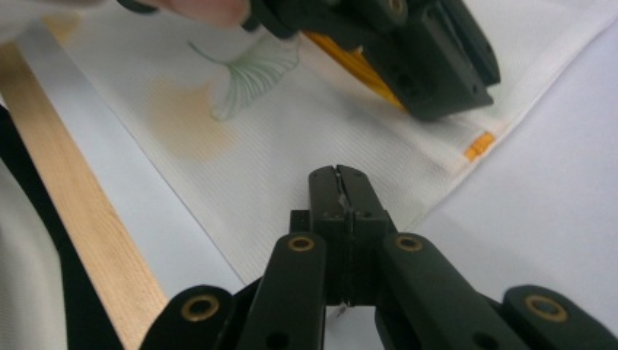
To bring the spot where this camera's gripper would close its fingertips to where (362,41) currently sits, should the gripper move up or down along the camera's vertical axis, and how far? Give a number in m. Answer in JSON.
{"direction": "up", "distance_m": 0.044}

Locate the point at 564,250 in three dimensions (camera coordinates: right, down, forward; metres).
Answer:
(0.081, 0.024, 0.099)

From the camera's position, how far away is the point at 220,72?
150mm

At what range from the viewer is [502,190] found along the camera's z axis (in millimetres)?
109

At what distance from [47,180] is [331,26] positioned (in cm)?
17.5

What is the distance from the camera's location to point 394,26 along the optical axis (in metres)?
0.083

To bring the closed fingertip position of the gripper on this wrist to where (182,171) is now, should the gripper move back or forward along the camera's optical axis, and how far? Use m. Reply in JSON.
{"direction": "forward", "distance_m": 0.023}

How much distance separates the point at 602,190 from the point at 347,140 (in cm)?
8.6

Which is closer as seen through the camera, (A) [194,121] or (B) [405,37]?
(B) [405,37]

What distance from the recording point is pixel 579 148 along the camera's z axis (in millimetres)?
110

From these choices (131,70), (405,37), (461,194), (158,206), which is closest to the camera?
(405,37)

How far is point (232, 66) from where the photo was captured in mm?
149

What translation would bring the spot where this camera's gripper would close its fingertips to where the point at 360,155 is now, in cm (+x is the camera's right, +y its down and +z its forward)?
(1.1, -1.4, 1.0)

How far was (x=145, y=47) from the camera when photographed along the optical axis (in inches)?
6.47

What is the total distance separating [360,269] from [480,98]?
2.57 inches

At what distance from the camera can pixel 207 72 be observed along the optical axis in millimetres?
151

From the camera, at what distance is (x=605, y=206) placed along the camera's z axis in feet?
0.334

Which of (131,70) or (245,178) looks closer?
(245,178)

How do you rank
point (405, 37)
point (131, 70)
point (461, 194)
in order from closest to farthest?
point (405, 37)
point (461, 194)
point (131, 70)

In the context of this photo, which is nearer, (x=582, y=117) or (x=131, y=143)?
(x=582, y=117)

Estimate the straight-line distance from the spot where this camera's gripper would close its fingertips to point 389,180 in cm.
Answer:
2.2

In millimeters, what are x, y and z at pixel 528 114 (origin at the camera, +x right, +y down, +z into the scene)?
(81, -22, 116)

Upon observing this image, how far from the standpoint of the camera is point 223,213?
12.6cm

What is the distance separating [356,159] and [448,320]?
0.082m

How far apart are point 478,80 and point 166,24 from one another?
0.155 m

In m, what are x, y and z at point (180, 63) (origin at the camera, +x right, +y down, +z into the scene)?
(-0.064, -0.055, 0.156)
